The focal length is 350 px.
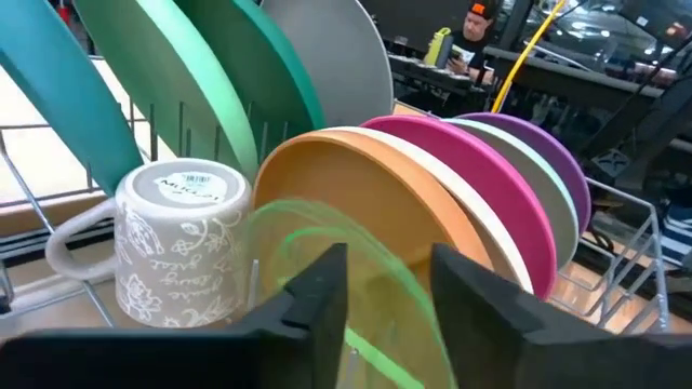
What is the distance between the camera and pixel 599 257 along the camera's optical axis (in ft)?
1.853

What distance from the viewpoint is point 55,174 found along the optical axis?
449 mm

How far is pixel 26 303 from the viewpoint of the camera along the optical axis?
0.287m

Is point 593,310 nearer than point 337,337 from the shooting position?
No

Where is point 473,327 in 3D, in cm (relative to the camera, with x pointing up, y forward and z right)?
(-2.7, 7.3, 2.6)

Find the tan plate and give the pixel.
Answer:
[357,174]

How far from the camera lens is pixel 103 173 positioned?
229mm

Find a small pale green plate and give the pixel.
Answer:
(357, 247)

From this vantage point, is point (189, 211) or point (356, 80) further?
point (356, 80)

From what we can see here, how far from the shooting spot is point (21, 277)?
0.307 meters

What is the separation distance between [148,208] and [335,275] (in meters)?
0.182

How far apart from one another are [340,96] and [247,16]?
176 mm

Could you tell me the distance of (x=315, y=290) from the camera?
7.2cm

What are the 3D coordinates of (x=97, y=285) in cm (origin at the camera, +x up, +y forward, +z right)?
(-8.0, 31.5, -22.8)

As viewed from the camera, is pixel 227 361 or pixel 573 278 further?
pixel 573 278

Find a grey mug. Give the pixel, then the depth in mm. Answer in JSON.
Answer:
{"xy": [185, 243], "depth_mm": 211}

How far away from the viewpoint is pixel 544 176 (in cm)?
21.8

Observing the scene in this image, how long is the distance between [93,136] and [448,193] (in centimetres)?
22.0

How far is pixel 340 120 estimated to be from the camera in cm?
47.7

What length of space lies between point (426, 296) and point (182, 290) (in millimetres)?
157
